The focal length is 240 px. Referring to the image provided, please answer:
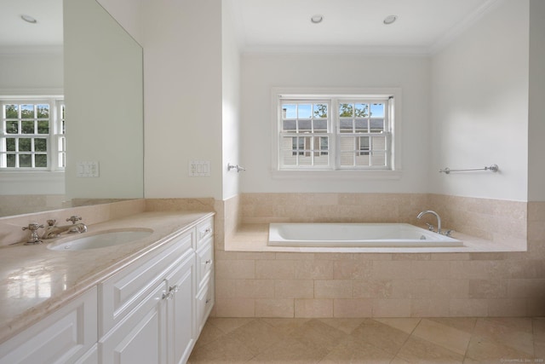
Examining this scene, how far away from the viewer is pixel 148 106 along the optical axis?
194 cm

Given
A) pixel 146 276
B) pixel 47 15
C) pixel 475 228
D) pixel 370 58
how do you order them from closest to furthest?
pixel 146 276
pixel 47 15
pixel 475 228
pixel 370 58

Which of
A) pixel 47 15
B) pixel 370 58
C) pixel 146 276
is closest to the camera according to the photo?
pixel 146 276

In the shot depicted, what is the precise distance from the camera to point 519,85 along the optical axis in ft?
6.40

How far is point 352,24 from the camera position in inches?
96.3

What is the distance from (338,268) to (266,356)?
794 millimetres

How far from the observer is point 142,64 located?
1.92m

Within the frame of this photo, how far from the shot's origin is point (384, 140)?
303 cm

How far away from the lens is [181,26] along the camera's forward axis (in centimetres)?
192

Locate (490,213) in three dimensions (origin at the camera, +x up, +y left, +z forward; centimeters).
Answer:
(-29, -200, 219)

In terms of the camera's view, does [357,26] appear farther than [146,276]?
Yes

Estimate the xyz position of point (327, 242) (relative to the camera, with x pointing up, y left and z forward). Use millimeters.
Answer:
(-508, -462, 2018)

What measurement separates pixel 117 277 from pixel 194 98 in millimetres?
1532

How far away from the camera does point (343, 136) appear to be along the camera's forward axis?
3.04m

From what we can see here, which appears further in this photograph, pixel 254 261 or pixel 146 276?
pixel 254 261

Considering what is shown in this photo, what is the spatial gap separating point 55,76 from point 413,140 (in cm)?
330

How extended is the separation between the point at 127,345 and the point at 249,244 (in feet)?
4.33

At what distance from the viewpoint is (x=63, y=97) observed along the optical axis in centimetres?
120

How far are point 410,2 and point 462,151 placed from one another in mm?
1527

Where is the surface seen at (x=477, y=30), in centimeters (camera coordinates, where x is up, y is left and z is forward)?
(147, -199, 234)

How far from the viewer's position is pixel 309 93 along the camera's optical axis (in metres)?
2.90

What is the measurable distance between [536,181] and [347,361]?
78.9 inches

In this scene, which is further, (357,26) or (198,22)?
(357,26)
